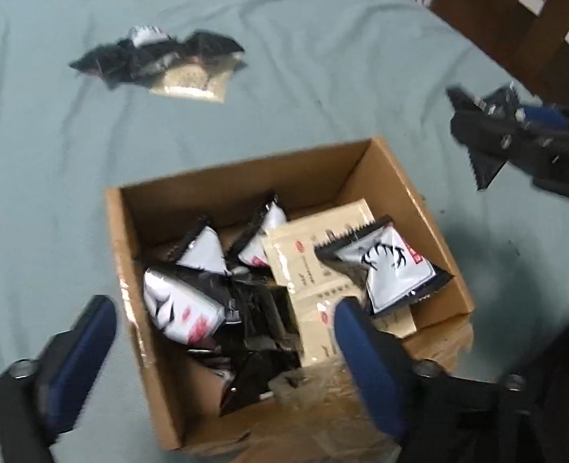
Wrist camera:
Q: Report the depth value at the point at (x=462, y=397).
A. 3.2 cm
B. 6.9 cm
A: B
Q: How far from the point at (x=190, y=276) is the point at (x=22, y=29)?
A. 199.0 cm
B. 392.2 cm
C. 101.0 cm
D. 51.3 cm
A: D
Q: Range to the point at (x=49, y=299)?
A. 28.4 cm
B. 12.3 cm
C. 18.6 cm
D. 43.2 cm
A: C
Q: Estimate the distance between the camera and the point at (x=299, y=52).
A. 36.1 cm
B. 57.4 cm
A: A
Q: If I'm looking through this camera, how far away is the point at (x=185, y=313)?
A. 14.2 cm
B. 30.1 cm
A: A
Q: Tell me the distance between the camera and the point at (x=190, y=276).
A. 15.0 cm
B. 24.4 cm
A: A
